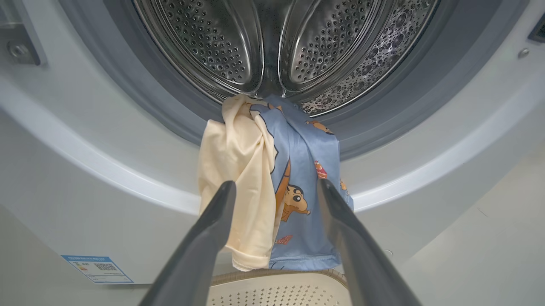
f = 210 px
depth of the light blue printed garment located at column 298, row 178
I need it in centimeters.

18.9 centimeters

Is the spot at column 238, row 117 set back farther from the camera than the grey rubber seal located at column 127, row 63?

yes

what is distance of the spot at column 257, row 218 to the camera
I need it in centimeters.

17.4 centimeters

Is it the spot at column 400, row 177 or the spot at column 153, row 121 that's farther from the camera?

the spot at column 400, row 177

